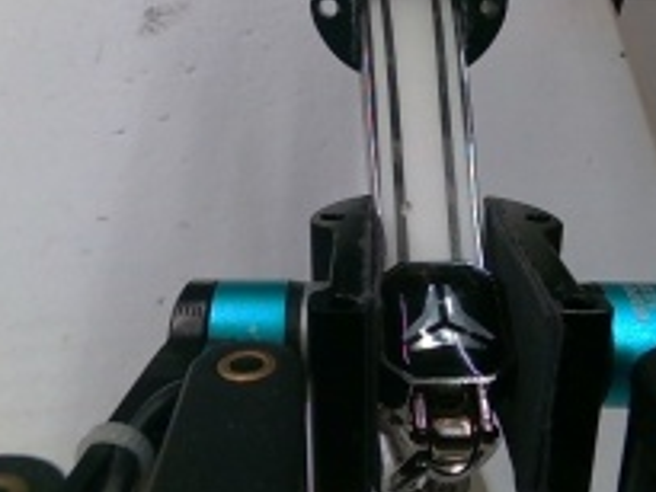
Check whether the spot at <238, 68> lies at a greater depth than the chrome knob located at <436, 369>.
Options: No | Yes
Yes
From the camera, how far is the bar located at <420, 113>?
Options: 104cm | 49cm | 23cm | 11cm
11cm
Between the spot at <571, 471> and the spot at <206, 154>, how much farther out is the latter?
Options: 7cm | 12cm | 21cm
21cm
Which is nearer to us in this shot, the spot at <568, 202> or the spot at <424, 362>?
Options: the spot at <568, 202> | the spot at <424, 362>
the spot at <424, 362>
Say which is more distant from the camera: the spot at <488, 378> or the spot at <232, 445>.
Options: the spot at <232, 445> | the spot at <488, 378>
the spot at <488, 378>
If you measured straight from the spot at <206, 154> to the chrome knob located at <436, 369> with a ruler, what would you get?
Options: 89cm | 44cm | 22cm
22cm
